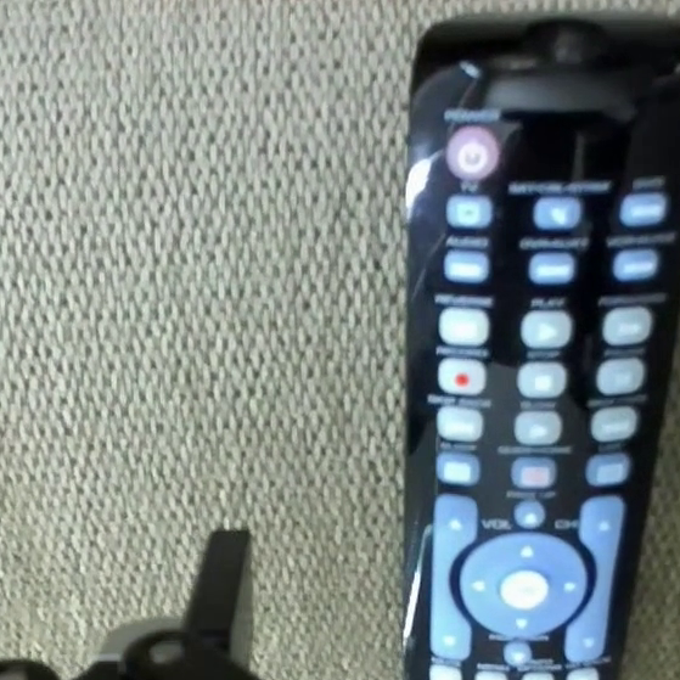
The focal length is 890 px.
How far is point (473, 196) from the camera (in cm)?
13.6
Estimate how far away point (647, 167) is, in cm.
13.4
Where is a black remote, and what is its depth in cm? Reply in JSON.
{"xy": [561, 101], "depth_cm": 13.0}
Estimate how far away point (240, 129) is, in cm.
18.5
